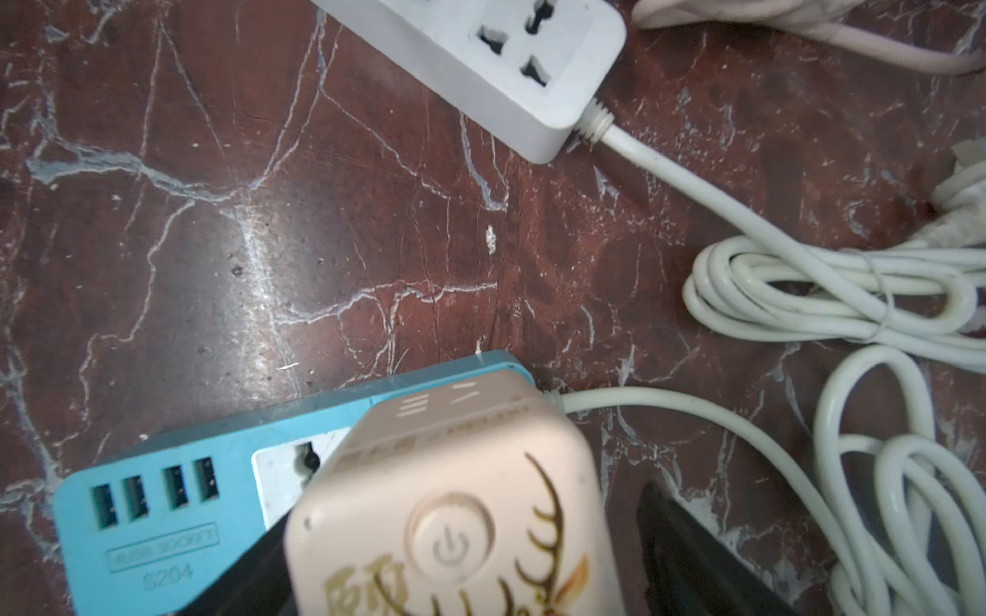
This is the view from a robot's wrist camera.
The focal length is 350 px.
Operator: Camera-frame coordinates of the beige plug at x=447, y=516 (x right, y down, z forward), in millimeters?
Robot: (-6, 34, 59)
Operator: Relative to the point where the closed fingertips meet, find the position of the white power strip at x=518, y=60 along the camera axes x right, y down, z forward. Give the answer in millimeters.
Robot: (12, -132, 29)
